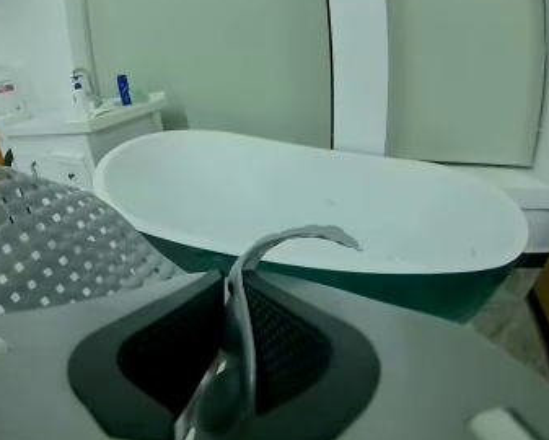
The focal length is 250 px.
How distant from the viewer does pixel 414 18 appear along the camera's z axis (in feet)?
2.23

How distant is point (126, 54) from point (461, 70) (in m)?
1.70

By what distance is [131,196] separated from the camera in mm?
681

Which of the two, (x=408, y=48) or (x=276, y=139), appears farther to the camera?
(x=276, y=139)

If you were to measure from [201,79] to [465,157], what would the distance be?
129.6cm

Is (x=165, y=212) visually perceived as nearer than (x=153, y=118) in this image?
Yes

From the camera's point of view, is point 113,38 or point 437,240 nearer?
point 437,240

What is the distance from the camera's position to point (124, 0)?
0.84 meters

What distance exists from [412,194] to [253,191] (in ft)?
2.04

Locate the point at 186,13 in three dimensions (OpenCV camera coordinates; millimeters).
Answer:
(-408, -977, 854)

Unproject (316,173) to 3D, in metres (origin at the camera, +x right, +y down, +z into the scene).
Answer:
(0.168, -0.177, 0.952)

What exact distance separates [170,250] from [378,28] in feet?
3.05

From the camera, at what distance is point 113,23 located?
934mm

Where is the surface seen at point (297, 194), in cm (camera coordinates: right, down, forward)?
(9.4, -10.1, 101.3)

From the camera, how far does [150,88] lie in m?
1.13

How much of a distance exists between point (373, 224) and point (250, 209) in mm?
501

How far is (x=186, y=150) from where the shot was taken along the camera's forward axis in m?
0.93

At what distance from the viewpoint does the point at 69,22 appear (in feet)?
2.78

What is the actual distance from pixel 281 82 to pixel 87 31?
134.8 cm

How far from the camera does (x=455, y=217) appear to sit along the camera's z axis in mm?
772

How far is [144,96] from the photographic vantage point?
3.233 ft
